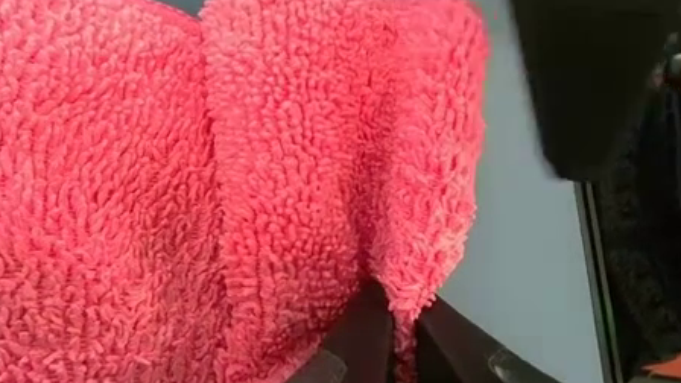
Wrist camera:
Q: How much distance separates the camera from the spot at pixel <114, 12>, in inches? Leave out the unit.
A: 4.3
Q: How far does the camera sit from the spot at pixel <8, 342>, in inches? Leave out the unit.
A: 3.8
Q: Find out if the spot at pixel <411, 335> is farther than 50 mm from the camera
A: yes
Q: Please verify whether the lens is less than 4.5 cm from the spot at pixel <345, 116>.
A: no
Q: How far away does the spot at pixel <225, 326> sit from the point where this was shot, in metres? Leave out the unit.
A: 0.112
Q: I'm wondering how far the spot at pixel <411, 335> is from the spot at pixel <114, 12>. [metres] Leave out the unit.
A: 0.092
